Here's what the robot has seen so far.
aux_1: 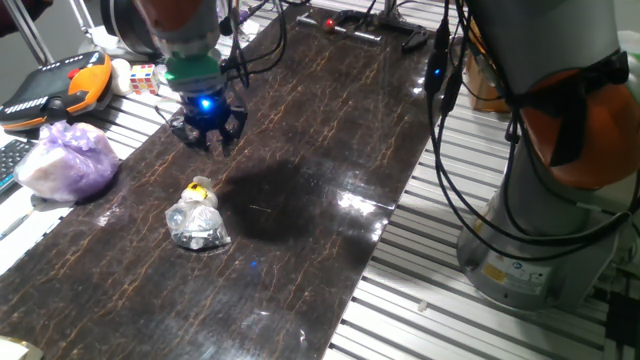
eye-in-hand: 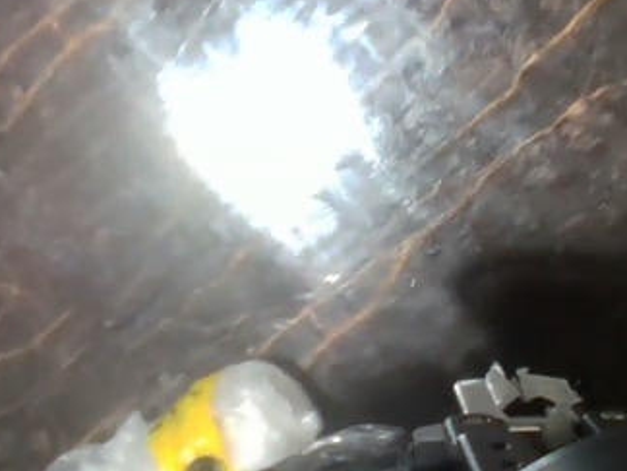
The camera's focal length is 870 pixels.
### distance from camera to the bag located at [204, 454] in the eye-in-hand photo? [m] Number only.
0.277

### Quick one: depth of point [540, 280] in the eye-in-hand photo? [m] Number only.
0.327

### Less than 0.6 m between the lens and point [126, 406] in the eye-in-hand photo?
Yes

